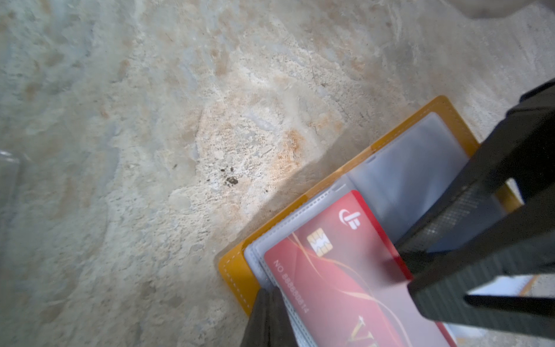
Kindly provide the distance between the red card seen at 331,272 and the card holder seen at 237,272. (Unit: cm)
4.5 centimeters

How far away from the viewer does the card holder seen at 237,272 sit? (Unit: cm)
9.3 centimeters

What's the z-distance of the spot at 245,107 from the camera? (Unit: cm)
11.9 centimeters

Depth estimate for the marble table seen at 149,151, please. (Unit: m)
0.098 meters

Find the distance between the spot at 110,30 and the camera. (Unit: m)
0.105 meters

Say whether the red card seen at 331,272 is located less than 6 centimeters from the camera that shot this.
No

